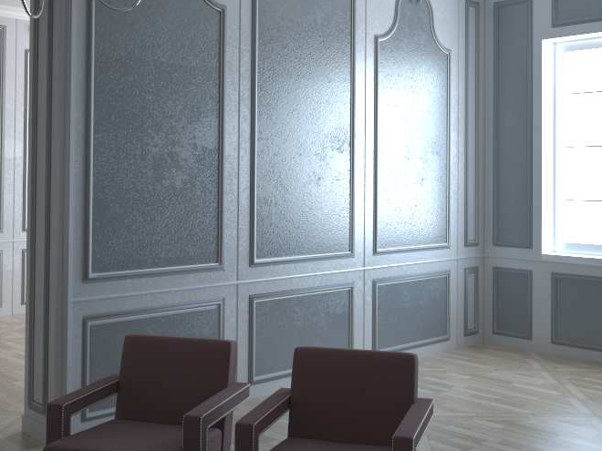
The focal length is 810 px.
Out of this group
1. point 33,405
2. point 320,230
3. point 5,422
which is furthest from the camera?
point 320,230

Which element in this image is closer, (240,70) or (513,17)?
(240,70)

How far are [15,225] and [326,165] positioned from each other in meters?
3.69

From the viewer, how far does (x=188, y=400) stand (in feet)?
10.2

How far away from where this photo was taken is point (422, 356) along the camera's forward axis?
567 centimetres

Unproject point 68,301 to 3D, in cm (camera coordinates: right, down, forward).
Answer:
(-107, 35, 385)

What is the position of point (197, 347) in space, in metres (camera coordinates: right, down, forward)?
(-0.39, 0.46, 3.12)

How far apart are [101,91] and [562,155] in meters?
3.42

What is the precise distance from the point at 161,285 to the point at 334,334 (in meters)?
1.31

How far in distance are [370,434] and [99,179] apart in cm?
187

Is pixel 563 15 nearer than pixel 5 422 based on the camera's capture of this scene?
No

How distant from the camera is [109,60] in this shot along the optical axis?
12.9 ft

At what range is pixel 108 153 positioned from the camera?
395cm

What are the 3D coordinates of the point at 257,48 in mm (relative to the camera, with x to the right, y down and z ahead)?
(-246, -1002, 4540)

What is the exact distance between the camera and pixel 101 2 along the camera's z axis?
203 centimetres

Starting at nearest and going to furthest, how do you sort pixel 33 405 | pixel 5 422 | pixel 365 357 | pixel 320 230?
pixel 365 357 < pixel 33 405 < pixel 5 422 < pixel 320 230

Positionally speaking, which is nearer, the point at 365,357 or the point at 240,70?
the point at 365,357

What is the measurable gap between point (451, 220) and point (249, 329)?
1.95 metres

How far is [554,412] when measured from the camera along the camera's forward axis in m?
4.34

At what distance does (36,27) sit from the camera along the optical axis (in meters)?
3.91

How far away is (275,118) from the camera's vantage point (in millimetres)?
4656

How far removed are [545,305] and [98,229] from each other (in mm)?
3309

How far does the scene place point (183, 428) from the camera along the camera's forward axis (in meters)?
2.72
